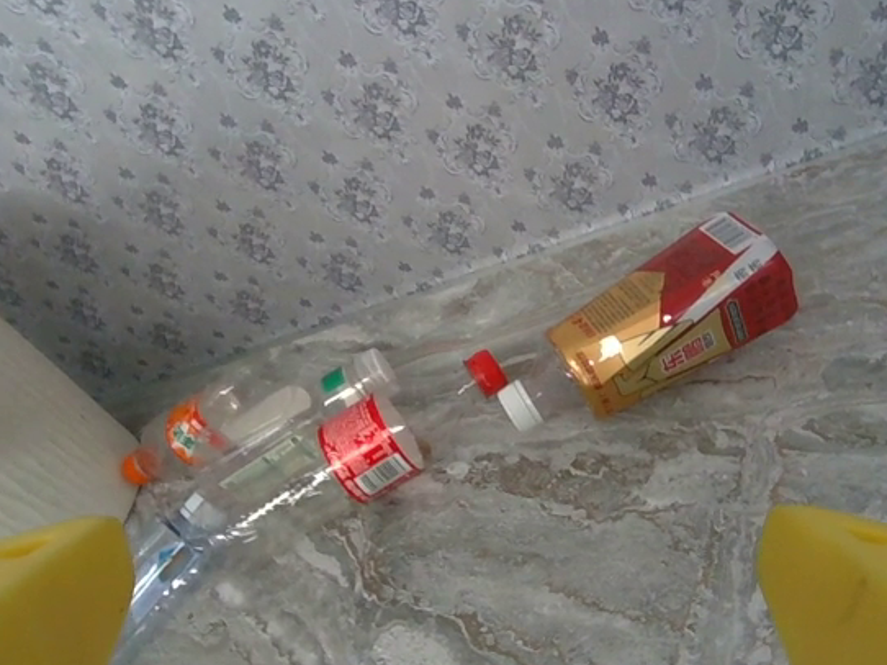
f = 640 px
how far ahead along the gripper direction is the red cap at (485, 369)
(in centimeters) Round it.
About 29 cm.
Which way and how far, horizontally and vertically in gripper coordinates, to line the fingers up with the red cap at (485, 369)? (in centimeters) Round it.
Right by 3 cm, down by 15 cm.
